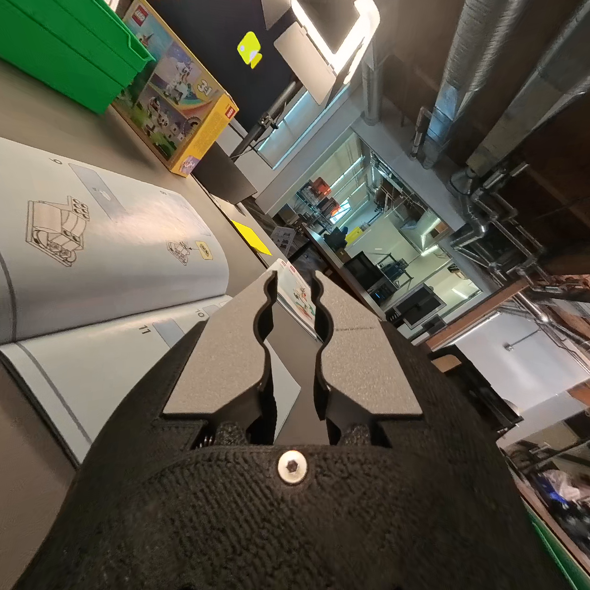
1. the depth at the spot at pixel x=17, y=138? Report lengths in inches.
Approx. 7.5 in
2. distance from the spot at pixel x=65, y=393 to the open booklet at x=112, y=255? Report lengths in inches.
Approx. 3.1 in
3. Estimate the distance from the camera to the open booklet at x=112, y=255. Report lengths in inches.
Approx. 5.8 in
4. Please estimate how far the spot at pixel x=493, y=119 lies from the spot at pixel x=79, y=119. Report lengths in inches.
Approx. 169.3 in
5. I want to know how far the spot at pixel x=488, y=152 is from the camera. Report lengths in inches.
Approx. 117.9 in
